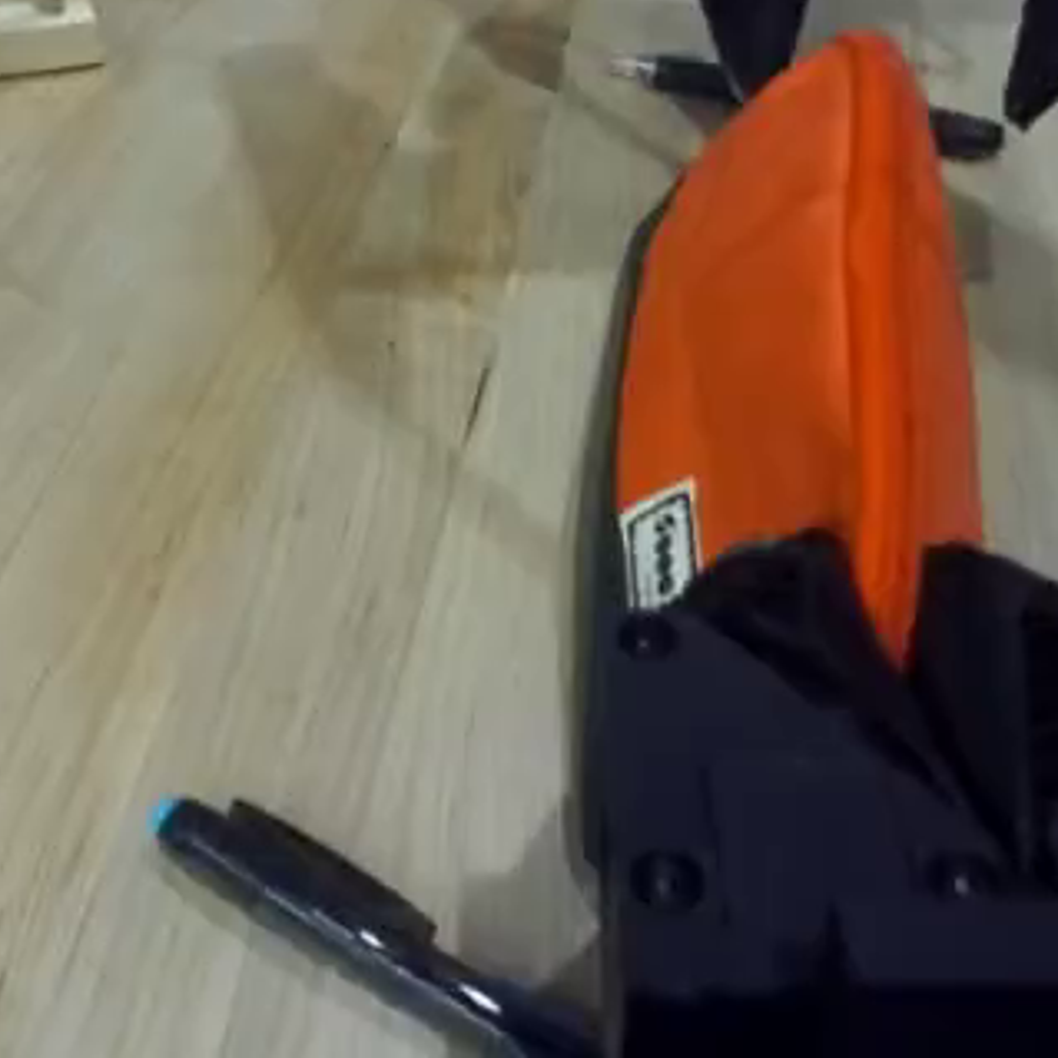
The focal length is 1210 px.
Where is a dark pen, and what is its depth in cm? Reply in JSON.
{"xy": [270, 870], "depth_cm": 22.4}
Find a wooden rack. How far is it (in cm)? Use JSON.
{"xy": [4, 31], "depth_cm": 36.4}
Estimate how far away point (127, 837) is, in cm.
23.3
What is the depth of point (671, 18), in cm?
46.2
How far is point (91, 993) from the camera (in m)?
0.21
